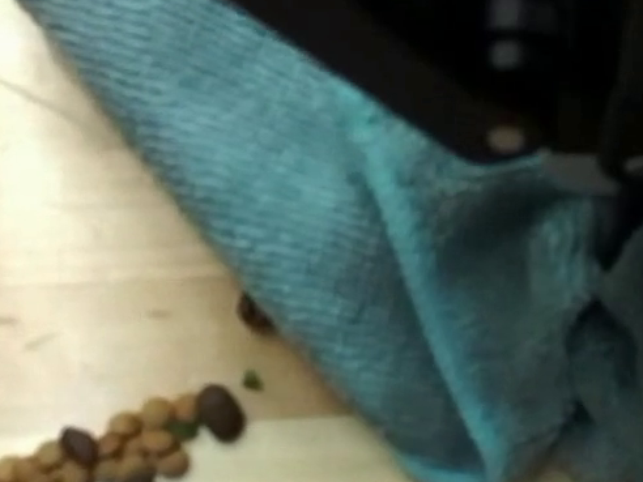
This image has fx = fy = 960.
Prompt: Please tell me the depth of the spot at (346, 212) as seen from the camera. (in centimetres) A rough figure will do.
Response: 20 cm.

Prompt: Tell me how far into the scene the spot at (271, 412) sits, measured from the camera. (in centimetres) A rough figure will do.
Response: 22 cm.

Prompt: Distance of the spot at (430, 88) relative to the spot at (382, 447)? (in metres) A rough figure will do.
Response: 0.13 m.

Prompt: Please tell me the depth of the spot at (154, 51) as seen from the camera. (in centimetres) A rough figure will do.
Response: 22 cm.

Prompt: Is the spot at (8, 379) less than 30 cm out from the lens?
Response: Yes.

